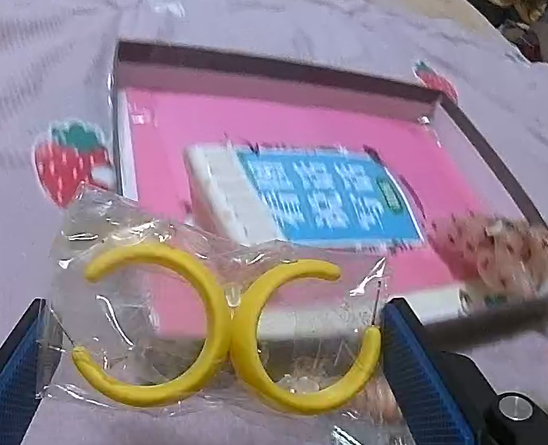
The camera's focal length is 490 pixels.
From the camera's viewpoint, the farther of the spot at (387,178) and the spot at (339,221) is the spot at (387,178).
For the spot at (58,5) versus the spot at (169,268), closer to the camera is the spot at (169,268).
Seen from the camera, the spot at (133,396) lies at a depth of 3.7 inches.
Between the spot at (73,385) and the spot at (270,5), the greater distance from the camera belongs to the spot at (270,5).
The real-world distance between the spot at (133,396) and the spot at (387,178) is approximately 11.8 inches.
